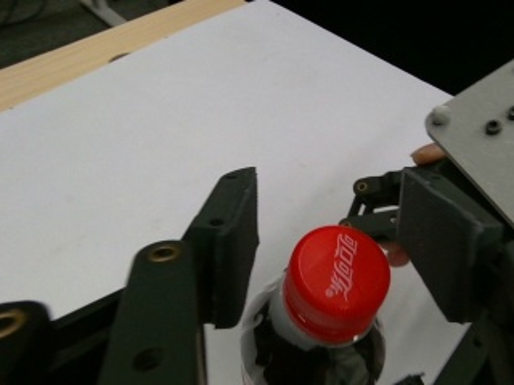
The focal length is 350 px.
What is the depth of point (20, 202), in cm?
29.5
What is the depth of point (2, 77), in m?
0.386
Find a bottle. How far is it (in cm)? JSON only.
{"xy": [314, 344], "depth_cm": 11.4}
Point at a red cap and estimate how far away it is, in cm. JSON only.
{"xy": [336, 281], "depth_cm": 10.4}
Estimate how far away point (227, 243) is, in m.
0.078
